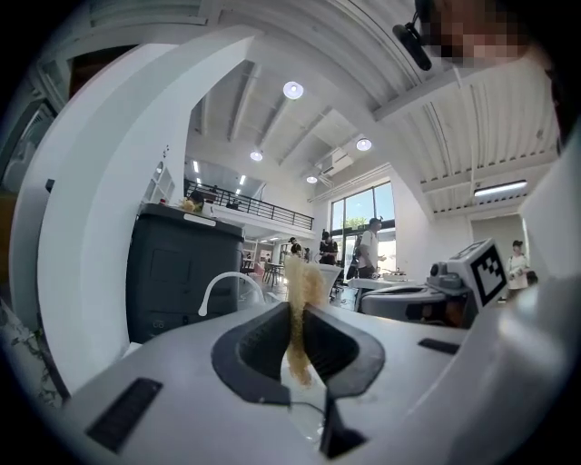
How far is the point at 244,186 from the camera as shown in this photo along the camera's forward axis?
6.24 meters

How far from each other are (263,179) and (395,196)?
5.62 metres

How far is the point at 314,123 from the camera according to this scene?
408.4cm

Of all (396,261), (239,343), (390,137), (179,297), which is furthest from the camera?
(396,261)

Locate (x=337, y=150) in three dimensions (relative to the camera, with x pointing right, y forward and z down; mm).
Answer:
(1772, 4802, -3263)

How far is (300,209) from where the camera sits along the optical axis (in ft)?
24.66

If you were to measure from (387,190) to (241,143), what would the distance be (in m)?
6.53

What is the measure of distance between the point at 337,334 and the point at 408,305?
4.12 inches

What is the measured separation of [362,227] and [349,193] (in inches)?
69.47

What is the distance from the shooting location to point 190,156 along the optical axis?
177.41 inches

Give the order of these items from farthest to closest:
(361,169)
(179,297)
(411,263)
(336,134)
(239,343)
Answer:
(361,169), (336,134), (411,263), (179,297), (239,343)

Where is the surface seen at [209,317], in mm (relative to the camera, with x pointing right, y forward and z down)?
(-382, 507, 391)

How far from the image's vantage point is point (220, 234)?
589mm

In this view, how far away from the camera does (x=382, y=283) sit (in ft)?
4.61

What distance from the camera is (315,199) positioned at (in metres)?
7.53

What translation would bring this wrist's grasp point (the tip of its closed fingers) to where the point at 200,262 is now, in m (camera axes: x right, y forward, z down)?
(-0.409, 0.408, 0.076)

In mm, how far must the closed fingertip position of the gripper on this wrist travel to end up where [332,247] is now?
3414

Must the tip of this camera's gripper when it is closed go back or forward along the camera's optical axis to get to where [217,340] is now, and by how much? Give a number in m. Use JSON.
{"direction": "back", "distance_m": 0.062}

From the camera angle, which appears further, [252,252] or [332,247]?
[252,252]

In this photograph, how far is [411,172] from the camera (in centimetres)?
173.3

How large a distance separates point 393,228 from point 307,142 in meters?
4.75

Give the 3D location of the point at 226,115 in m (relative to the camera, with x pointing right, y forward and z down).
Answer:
(-2.532, 3.963, -4.465)

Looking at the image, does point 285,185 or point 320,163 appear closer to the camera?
point 320,163

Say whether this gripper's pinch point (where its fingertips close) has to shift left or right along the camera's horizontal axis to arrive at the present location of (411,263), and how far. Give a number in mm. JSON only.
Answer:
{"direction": "right", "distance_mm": 3601}

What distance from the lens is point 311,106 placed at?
3.57 meters

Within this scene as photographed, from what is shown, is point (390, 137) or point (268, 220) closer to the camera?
point (390, 137)

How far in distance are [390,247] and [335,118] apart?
487.8 cm
